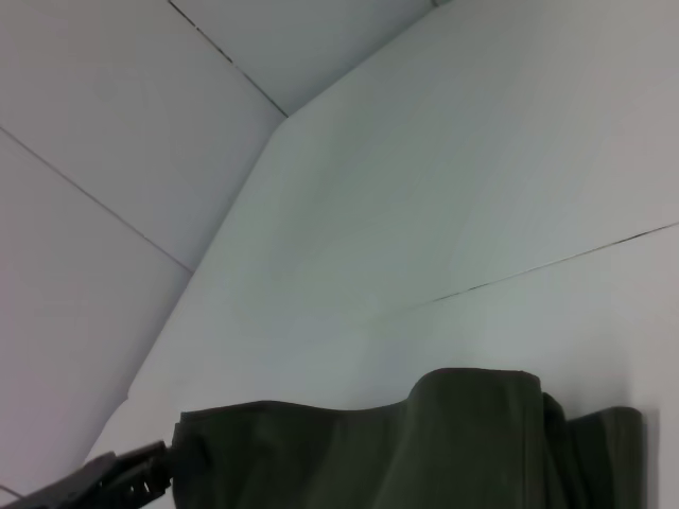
**What is the depth value of the spot at pixel (404, 99)?
A. 803 mm
B. 2475 mm
C. 4344 mm
D. 1410 mm**
A

**What is the depth value of the spot at pixel (343, 344)?
A. 1074 mm
B. 2134 mm
C. 540 mm**
C

**What is the depth value of the spot at pixel (255, 428)?
A. 944 mm
B. 628 mm
C. 417 mm**
C

**What is the depth value of the spot at pixel (568, 151)?
A. 1025 mm
B. 480 mm
C. 4677 mm
D. 2190 mm**
B

**What is the depth value of the spot at pixel (84, 36)?
A. 998 mm
B. 376 mm
C. 613 mm**
A

